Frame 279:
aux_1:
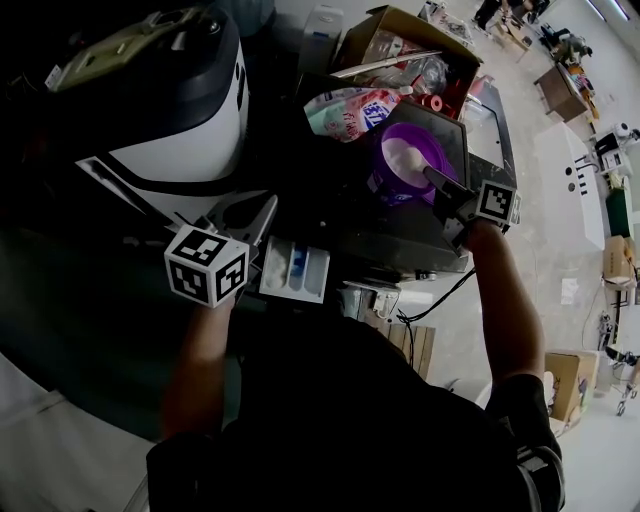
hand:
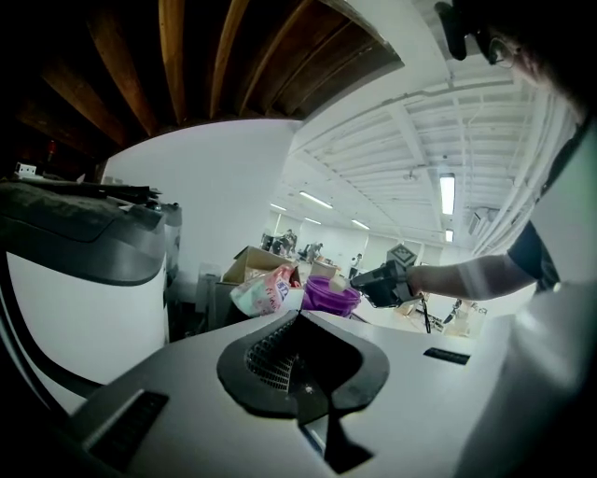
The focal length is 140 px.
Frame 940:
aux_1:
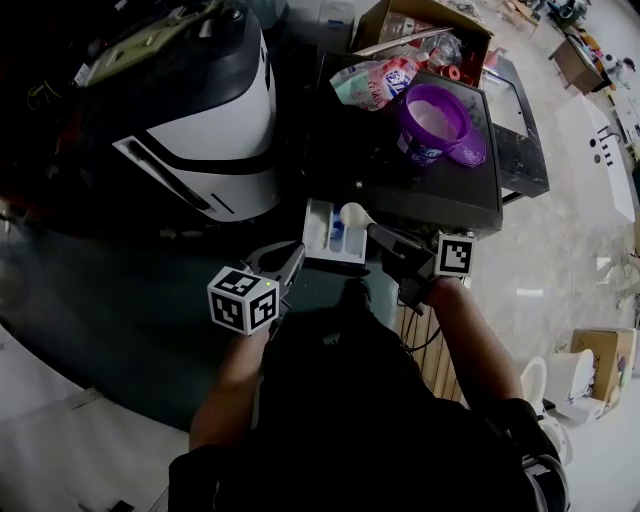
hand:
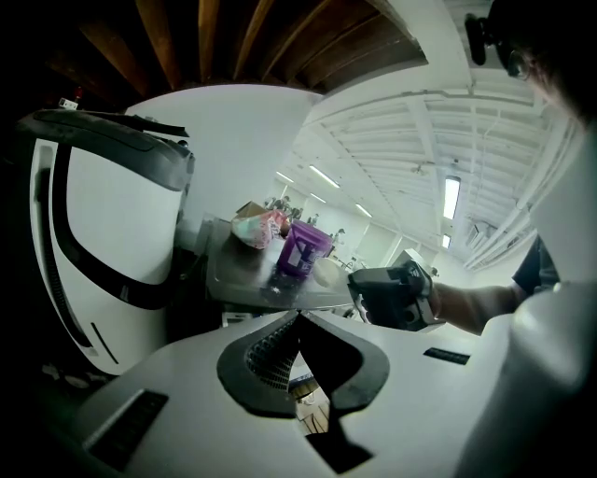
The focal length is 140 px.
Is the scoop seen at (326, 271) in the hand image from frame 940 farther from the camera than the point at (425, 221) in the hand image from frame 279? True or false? false
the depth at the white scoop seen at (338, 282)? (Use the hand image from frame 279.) 0.37 m
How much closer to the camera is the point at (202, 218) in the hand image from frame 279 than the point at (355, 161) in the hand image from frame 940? 1.53 m
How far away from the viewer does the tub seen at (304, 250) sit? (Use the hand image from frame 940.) 0.45 m
